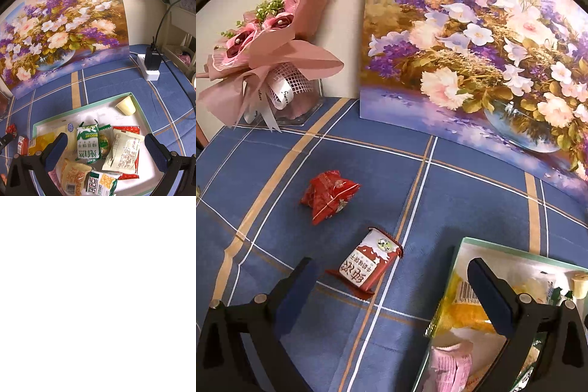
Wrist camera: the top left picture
Q1. Need depth of the pale jelly cup at 127,105 from the camera.
A1. ~7.5 inches

Q2. How far does the camera sit from the red packet at 126,129?
A2. ~7.3 inches

Q3. Where along the depth axis is the cream sachet at 124,152, counting from the camera?
A3. ~5.5 inches

Q4. Depth of the corn-printed pack at 102,184 from the viewer?
A4. ~4.5 inches

Q5. Distance of the point at 120,66 relative to the pale jelly cup at 127,105?
A5. ~7.0 inches

Q6. Work out how much farther the yellow pack at 43,141 lies from the camera than the orange-printed bag at 73,176 does.
A6. ~1.3 inches

Q7. Has the green-and-white biscuit pack at 88,142 got more than 4 inches of space between it and the camera?
A7. yes

